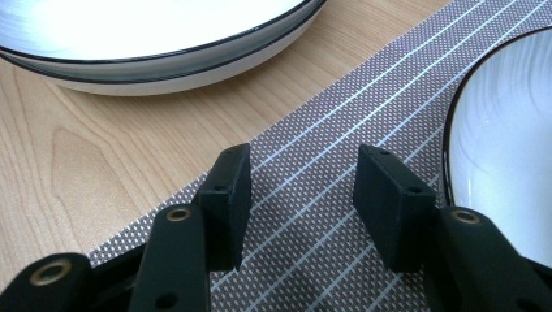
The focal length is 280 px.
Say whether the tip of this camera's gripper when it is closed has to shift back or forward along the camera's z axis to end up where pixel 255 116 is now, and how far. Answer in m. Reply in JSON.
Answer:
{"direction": "forward", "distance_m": 0.018}

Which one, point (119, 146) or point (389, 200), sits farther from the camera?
point (119, 146)

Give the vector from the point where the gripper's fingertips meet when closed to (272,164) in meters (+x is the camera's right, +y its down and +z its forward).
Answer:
(-0.010, -0.003, 0.005)

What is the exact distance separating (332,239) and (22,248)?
11.1 cm

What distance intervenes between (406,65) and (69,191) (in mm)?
166

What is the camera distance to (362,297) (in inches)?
3.62

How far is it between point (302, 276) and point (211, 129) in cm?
7.2

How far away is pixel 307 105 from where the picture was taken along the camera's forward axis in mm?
133

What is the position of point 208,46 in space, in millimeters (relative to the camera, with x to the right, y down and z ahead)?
(-22, -37, 95)

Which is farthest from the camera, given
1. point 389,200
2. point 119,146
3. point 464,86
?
point 119,146

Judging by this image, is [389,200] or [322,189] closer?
[389,200]

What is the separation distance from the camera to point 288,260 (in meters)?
0.098

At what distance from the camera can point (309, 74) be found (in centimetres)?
14.4

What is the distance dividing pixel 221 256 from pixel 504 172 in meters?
0.108

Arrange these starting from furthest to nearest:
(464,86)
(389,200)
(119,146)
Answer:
(119,146) → (464,86) → (389,200)

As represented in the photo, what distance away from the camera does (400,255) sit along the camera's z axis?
0.071m

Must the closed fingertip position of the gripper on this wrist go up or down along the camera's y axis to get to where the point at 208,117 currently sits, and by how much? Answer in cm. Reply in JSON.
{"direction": "up", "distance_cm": 2.4}

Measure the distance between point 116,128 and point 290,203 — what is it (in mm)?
86

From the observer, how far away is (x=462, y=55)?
0.151 m

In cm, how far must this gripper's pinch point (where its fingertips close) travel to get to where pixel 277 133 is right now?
2.2

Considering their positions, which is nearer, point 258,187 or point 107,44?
point 258,187

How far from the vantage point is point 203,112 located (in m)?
0.132

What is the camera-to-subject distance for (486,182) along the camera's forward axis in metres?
0.103

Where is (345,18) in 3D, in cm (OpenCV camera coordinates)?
(4.2, -8.2, 16.8)

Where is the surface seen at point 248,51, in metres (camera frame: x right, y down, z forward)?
(-0.010, -0.039, 0.107)

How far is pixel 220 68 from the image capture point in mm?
106
